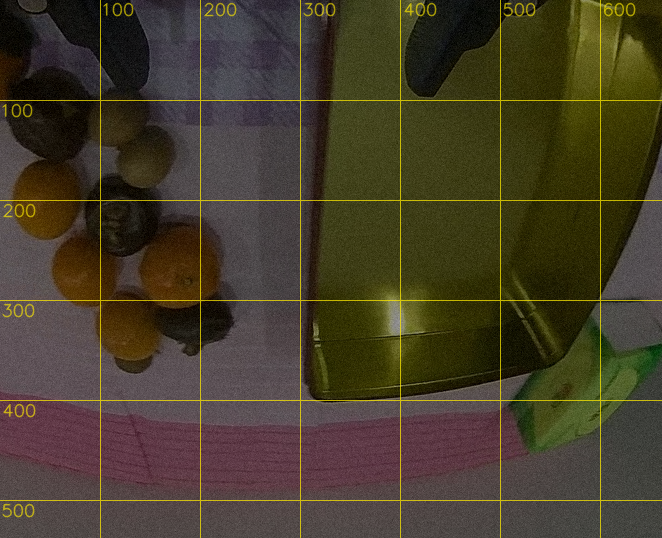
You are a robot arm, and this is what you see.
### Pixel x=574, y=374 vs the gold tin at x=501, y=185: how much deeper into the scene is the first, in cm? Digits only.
8.1

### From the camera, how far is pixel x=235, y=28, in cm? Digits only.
15.2

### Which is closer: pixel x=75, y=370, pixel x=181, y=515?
pixel x=75, y=370

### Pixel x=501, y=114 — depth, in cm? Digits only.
19.5

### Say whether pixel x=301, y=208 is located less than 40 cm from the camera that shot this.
yes

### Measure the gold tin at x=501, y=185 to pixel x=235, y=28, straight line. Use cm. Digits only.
16.1

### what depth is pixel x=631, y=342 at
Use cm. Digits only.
27.7

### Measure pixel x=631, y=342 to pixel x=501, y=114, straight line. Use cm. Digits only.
22.5

